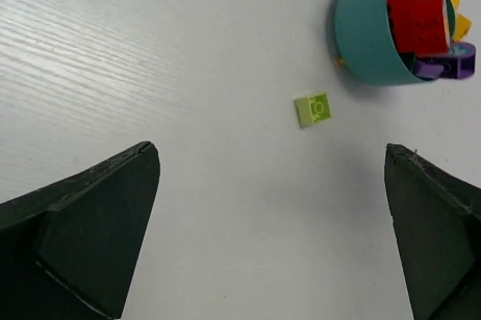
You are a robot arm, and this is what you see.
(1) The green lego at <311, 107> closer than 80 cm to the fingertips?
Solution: yes
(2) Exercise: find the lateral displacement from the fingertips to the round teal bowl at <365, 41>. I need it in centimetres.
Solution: My estimate is 9.5 cm right.
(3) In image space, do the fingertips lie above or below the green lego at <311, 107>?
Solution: The fingertips appear below the green lego at <311, 107> in the 2D image.
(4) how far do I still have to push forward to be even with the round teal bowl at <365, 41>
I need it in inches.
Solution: 10.6 in.
